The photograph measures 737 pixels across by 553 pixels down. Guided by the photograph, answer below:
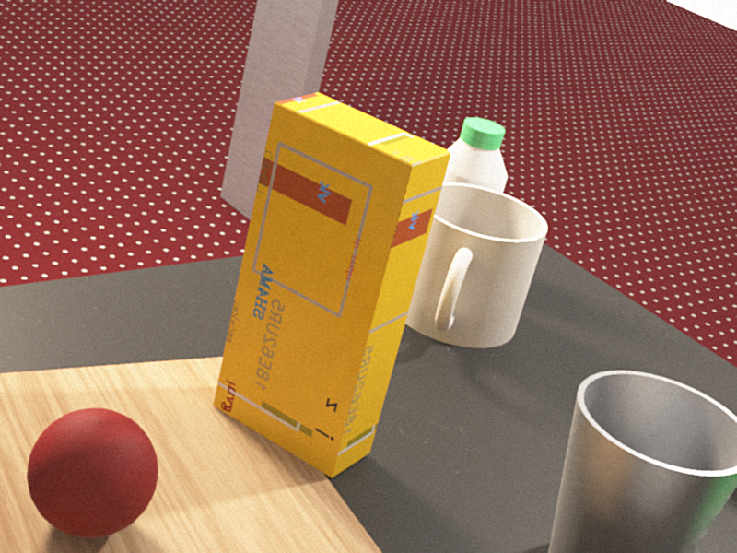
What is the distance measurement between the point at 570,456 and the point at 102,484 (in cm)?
22.4

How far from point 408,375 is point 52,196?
176.3 centimetres

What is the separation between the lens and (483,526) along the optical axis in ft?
2.152

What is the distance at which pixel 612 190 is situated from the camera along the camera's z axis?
318.4 centimetres

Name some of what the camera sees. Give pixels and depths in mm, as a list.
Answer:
- box (327, 278): 628 mm

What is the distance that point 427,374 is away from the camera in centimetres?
78.7

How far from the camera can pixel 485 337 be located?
2.730 feet

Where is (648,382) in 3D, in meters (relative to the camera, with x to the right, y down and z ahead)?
(0.144, 0.055, 0.640)

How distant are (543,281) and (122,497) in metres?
0.482

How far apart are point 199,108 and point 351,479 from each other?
2.459 m

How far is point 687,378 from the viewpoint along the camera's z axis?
864mm

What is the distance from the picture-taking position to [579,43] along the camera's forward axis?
4547 millimetres

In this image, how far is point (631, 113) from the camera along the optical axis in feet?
12.687

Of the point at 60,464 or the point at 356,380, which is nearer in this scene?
the point at 60,464

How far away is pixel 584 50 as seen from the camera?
176.24 inches

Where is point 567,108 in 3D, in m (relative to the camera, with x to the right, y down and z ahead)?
(0.600, -0.508, 3.760)

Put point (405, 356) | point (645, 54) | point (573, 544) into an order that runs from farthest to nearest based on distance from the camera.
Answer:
1. point (645, 54)
2. point (405, 356)
3. point (573, 544)

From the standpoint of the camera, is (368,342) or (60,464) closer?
(60,464)
